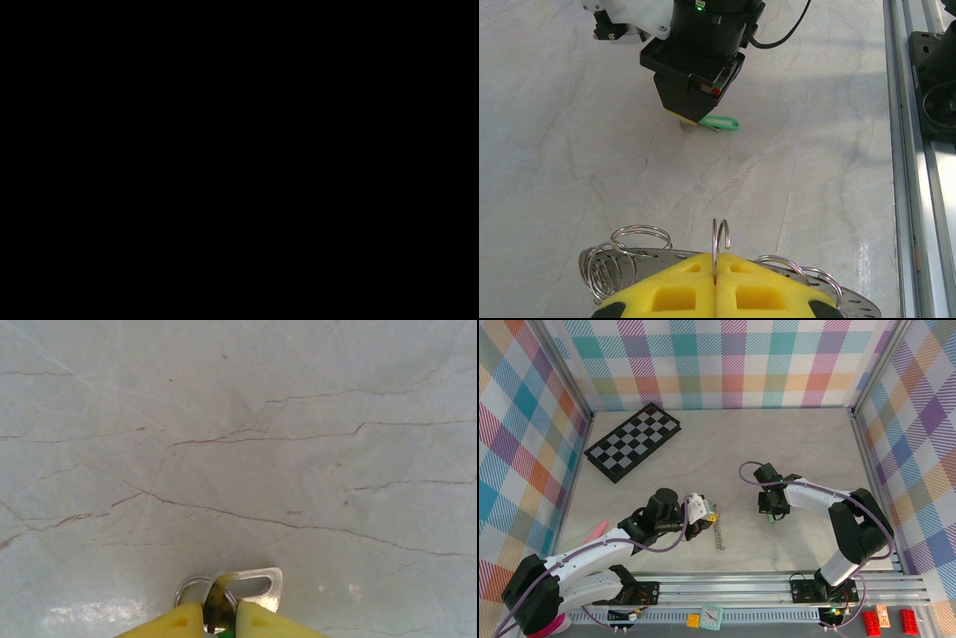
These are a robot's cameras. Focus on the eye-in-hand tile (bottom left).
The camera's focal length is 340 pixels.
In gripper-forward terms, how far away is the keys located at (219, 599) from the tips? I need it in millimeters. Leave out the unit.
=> 7
